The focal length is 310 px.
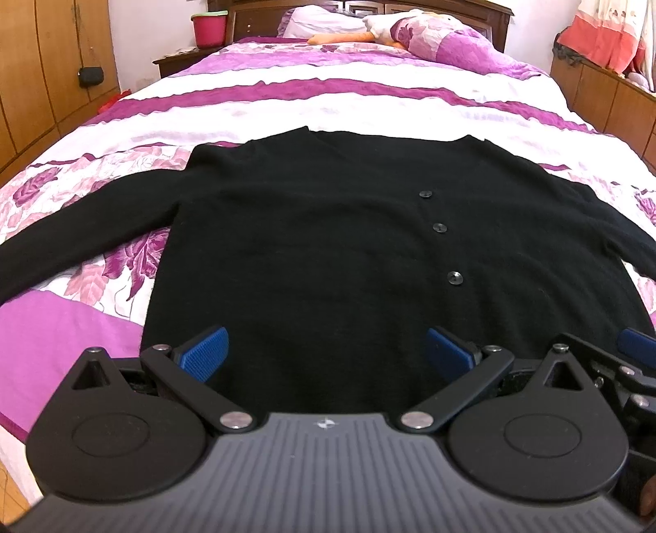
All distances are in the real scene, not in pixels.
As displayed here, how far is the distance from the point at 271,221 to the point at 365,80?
562mm

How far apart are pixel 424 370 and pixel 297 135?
0.32 metres

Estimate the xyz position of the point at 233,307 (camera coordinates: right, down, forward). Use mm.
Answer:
(-60, 32, 187)

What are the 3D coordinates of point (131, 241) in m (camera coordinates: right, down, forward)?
(-0.171, -0.014, 0.229)

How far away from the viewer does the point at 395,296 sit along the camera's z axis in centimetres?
19.5

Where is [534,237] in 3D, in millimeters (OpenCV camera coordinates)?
(191, -19, 239)

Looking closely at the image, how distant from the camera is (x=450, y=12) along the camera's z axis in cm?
143.6

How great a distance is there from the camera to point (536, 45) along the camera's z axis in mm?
1487

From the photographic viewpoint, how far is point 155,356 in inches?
3.25

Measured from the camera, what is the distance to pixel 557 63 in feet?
4.83

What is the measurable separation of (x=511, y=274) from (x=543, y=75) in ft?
3.22

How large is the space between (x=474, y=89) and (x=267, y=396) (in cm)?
78.8

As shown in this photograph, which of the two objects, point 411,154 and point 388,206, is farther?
point 411,154

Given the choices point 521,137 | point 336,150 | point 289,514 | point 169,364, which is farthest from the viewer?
point 521,137

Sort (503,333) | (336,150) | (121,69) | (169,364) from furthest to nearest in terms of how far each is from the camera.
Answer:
(121,69) > (336,150) > (503,333) > (169,364)

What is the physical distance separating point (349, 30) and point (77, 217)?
1.74 m

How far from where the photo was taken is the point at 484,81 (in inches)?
24.99

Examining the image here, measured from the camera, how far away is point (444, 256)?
219mm

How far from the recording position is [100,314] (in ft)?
0.59

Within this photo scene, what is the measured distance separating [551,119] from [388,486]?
2.741 feet

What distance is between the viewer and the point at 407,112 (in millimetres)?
437

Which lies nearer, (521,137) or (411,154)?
(411,154)

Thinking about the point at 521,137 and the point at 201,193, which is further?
the point at 521,137
